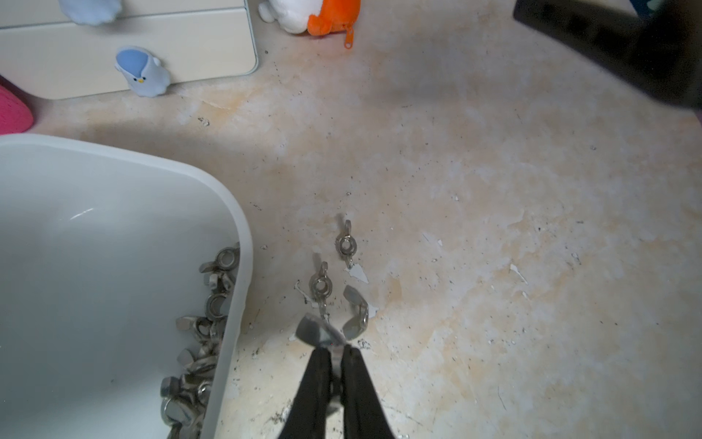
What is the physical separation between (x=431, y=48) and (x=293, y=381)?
12.66 inches

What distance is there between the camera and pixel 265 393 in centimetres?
16.9

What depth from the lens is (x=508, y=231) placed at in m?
0.223

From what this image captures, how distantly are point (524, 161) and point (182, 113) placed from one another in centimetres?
32.1

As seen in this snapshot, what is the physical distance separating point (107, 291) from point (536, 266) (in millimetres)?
340

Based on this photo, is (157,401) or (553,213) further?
(553,213)

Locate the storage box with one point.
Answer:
(231, 205)

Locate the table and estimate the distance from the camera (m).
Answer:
[494, 191], 0.232 m

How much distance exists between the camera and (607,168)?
258 millimetres

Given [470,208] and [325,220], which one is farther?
[470,208]

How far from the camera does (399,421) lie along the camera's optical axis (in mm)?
175

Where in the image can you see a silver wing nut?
(319, 333)

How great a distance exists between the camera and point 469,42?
0.275 m

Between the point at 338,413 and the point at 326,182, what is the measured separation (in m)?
0.166

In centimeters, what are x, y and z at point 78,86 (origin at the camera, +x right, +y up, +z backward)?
(-20.2, 9.6, -18.7)

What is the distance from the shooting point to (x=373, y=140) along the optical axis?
22.6 cm

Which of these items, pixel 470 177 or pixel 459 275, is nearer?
pixel 459 275

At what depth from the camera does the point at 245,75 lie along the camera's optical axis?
223mm

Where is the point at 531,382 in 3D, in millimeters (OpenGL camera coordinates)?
(151, -121, -195)

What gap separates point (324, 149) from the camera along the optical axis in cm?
21.7
